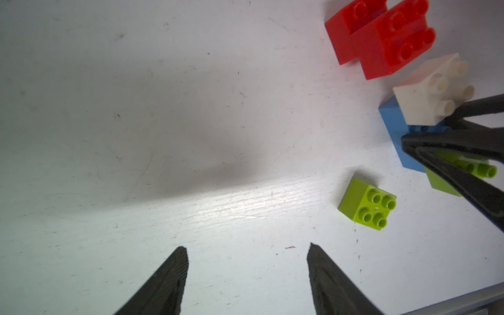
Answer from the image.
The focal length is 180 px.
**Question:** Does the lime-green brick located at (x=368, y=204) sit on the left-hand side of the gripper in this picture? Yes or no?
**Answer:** no

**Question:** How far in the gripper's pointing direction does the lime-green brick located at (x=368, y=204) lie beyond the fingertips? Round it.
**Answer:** 0.05 m

